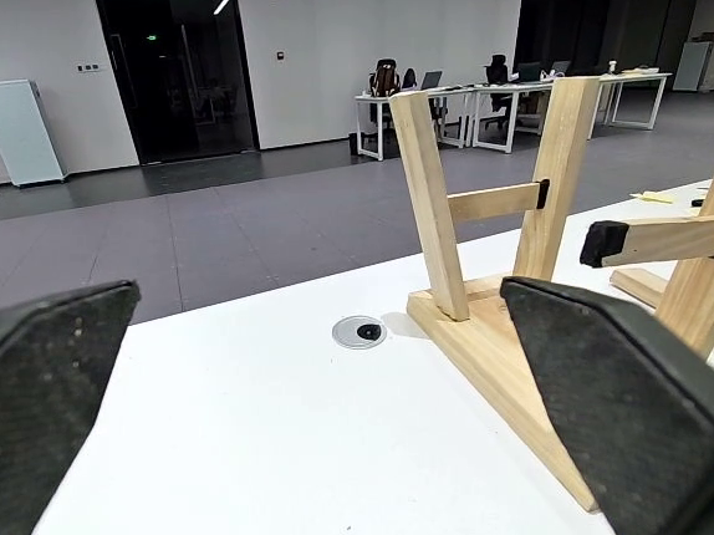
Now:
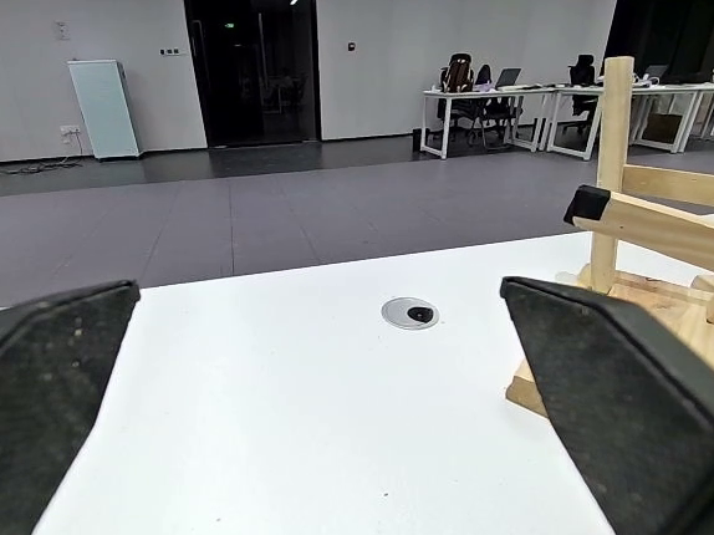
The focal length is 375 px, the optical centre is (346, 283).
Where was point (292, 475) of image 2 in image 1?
[260, 516]
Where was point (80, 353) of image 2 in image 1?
on the gripper
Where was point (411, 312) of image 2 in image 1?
[360, 331]
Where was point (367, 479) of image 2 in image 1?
[333, 508]
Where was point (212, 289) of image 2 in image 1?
[159, 328]
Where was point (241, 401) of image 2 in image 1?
[202, 446]
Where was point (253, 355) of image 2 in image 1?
[209, 395]
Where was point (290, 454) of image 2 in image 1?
[256, 495]
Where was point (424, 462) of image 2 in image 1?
[384, 481]
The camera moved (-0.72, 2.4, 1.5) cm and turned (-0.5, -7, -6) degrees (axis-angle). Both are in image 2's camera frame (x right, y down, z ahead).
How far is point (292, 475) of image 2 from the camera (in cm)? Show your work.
In image 1: (260, 516)
Lens distortion: small
Without the rotation = (260, 516) rotated by (0.5, 7, 6) degrees = (285, 498)
Shift in y = 498 - 475 = 23 px
Pixels from centre = 498 - 283 = 215 px
Depth = (focal length × move down - pixels from centre × move ahead) / shift = (375 × 2.4 - 215 × 1.5) / 23 = (900 - 322.5) / 23 = 577.5 / 23 = 25.1 cm
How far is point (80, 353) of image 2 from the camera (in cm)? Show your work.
In image 1: it moves with the camera, so can't triangulate
Depth by eye ≈ 7.5 cm
